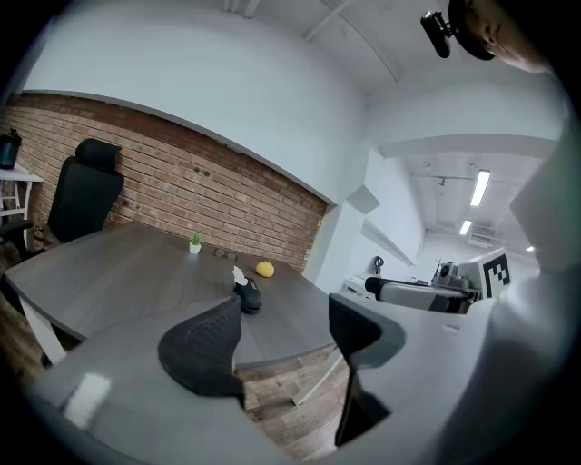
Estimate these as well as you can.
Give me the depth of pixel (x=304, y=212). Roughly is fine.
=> Roughly 121 centimetres.
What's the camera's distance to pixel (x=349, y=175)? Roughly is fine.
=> Estimated at 117 centimetres.
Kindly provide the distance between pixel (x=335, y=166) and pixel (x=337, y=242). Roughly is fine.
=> Looks like 69 centimetres.
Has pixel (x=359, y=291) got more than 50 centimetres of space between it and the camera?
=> yes
